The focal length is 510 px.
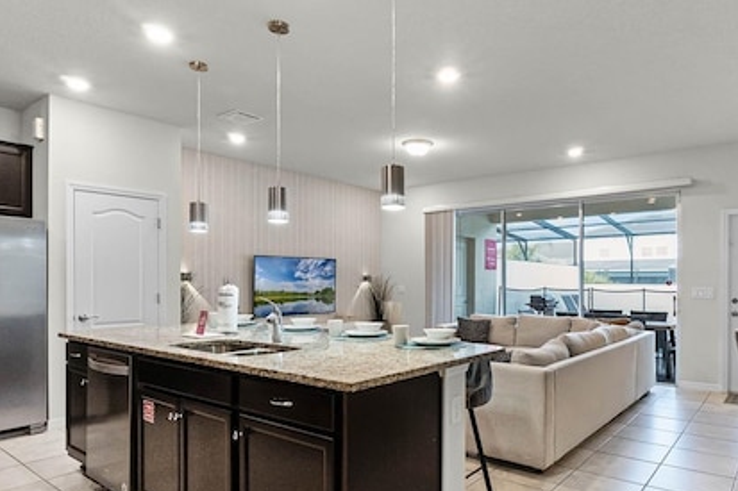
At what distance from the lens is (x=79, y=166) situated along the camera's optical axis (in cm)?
463

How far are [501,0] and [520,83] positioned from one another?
119cm

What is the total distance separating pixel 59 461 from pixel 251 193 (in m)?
3.77

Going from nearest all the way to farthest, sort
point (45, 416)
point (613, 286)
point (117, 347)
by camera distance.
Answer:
1. point (117, 347)
2. point (45, 416)
3. point (613, 286)

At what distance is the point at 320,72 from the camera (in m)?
3.87

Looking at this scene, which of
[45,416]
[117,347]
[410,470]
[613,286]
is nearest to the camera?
[410,470]

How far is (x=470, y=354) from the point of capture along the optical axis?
2.22 metres

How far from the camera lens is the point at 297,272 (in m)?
7.03

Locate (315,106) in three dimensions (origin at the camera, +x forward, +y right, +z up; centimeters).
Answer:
(461, -44, 120)

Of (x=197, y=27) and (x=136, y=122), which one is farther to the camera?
(x=136, y=122)

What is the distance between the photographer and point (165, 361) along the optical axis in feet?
8.29

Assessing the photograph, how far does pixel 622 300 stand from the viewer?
6322mm

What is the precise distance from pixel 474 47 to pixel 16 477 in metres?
3.99

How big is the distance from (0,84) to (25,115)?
1.87 feet

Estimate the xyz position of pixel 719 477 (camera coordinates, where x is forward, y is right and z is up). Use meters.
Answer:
(2.84, 2.18, -1.45)

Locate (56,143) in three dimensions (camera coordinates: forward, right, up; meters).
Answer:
(4.54, -2.53, 0.81)

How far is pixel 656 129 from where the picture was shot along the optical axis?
4822 mm

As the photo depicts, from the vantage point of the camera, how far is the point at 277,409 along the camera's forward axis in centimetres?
193

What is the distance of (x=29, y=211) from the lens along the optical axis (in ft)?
15.5

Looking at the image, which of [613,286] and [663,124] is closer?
[663,124]

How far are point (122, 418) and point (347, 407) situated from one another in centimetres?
169

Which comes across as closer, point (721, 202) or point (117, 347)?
point (117, 347)

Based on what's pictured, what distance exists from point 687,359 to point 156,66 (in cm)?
584
